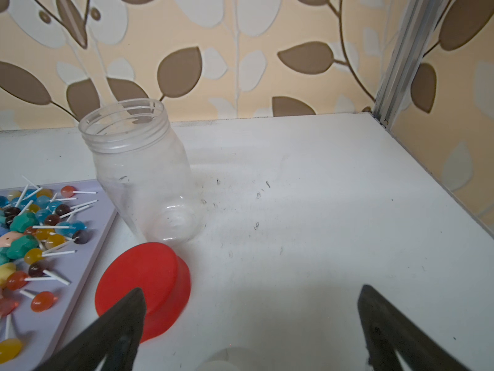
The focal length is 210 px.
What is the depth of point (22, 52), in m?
0.38
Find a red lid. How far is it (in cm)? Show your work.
Position in the image: (148, 267)
Opposite edges: (109, 265), (181, 311)
Apparent span = sqrt((181 - 109)^2 + (311 - 265)^2) = 85 px
Physical span: about 7.2 cm
Distance = focal length * physical span / apparent span = 210 * 7.2 / 85 = 17.8 cm
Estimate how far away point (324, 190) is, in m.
0.28
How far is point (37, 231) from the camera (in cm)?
23.4
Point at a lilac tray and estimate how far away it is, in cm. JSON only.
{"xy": [39, 327], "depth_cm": 17.2}
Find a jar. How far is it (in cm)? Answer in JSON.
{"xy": [144, 174], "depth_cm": 16.2}
